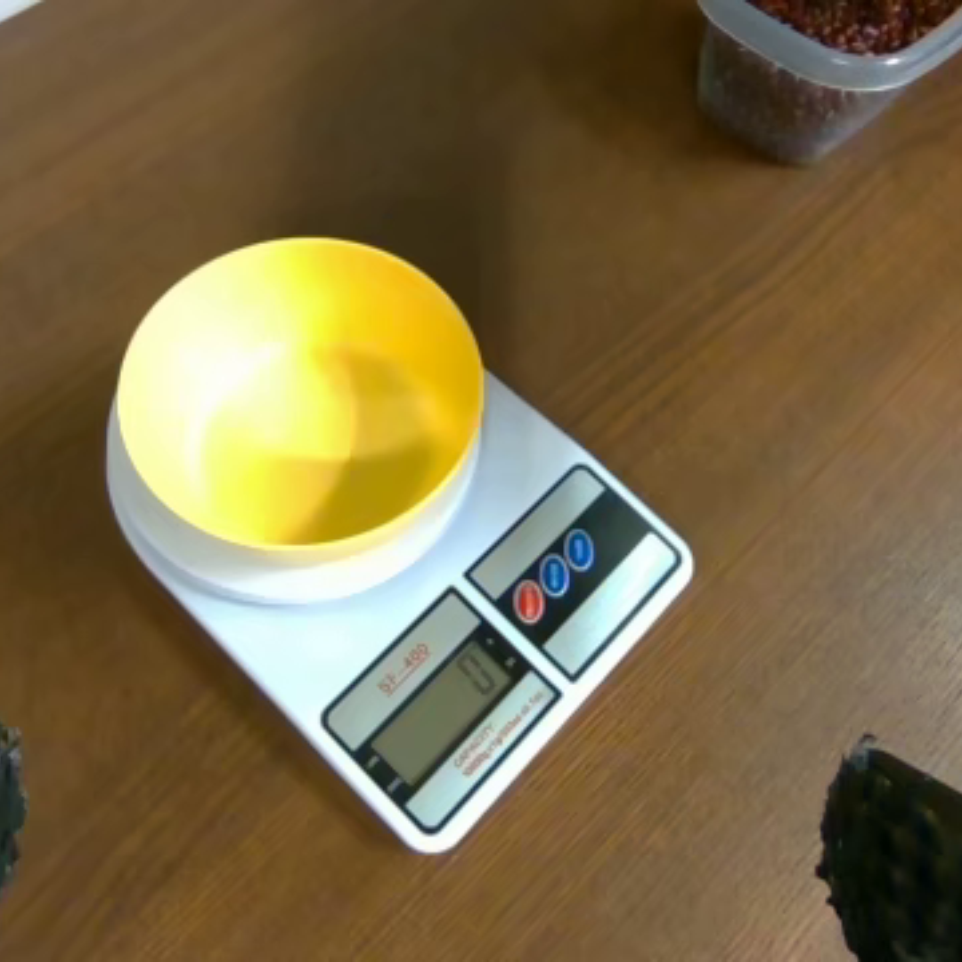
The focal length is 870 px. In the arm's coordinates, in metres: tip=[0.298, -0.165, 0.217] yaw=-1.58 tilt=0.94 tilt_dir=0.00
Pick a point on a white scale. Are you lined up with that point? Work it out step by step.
White scale: pixel (426, 672)
Where the gripper would land if it went straight down: (436, 888)
Error right in the image ~ -0.005 m
Error up in the image ~ 0.069 m
Image right, in the arm's axes = (cos(yaw), sin(yaw)) = (cos(-1.58), sin(-1.58)) = (-0.009, -1.000)
Image up, in the arm's axes = (-sin(yaw), cos(yaw)) = (1.000, -0.009)
Move = error right * image right + error up * image up = -0.005 * (-0.009, -1.000) + 0.069 * (1.000, -0.009) = (0.069, 0.004) m
New position = tip + move = (0.298, -0.165) + (0.069, 0.004) = (0.367, -0.161) m
Distance to move = sqrt(0.069**2 + 0.004**2) = 0.069 m
Lined up (within 0.02 m)? 0.069 >= 0.02, so no
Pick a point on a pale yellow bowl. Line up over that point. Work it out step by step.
Pale yellow bowl: pixel (303, 370)
Where the gripper would land if it went straight down: (436, 888)
Error right in the image ~ -0.053 m
Error up in the image ~ 0.179 m
Image right, in the arm's axes = (cos(yaw), sin(yaw)) = (cos(-1.58), sin(-1.58)) = (-0.009, -1.000)
Image up, in the arm's axes = (-sin(yaw), cos(yaw)) = (1.000, -0.009)
Move = error right * image right + error up * image up = -0.053 * (-0.009, -1.000) + 0.179 * (1.000, -0.009) = (0.179, 0.051) m
New position = tip + move = (0.298, -0.165) + (0.179, 0.051) = (0.477, -0.114) m
Distance to move = sqrt(0.179**2 + 0.051**2) = 0.186 m
Already lined up (within 0.02 m)? 0.186 >= 0.02, so no
